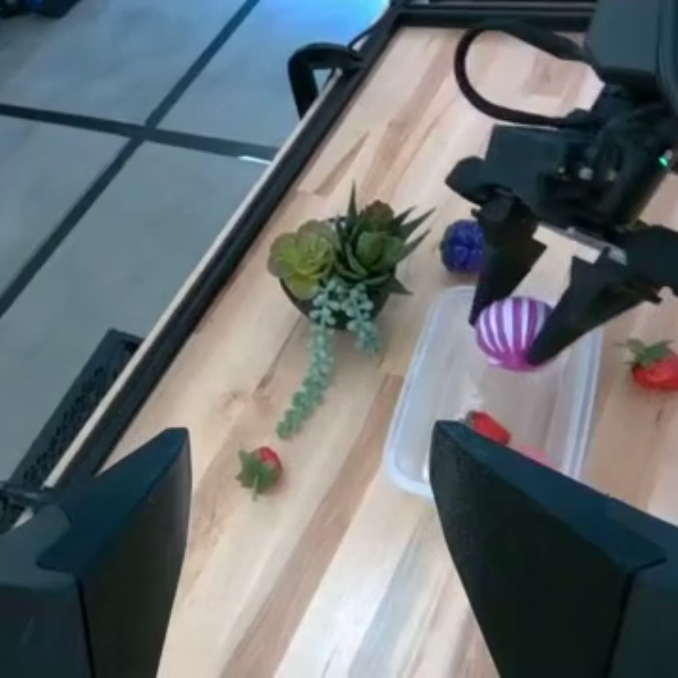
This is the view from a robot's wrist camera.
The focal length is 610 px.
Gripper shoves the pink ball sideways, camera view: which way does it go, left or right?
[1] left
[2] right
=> [2] right
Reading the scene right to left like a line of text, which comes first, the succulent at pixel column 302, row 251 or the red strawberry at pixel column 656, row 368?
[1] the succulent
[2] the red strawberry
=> [2] the red strawberry
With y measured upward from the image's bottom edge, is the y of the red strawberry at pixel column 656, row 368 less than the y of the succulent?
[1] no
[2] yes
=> [2] yes
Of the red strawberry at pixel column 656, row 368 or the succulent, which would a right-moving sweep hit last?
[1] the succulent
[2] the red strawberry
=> [2] the red strawberry
